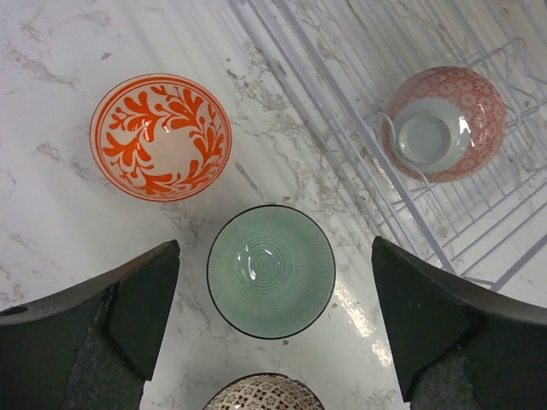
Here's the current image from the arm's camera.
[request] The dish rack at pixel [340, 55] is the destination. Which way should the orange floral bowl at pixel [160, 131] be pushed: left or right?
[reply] Right
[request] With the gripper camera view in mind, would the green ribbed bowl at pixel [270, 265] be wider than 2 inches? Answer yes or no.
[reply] Yes
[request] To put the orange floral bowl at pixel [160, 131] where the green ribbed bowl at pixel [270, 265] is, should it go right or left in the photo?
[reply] Right
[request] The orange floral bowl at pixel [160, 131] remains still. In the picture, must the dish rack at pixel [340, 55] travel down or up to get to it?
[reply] Down
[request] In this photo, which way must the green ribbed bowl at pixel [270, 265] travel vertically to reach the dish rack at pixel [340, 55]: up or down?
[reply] Up
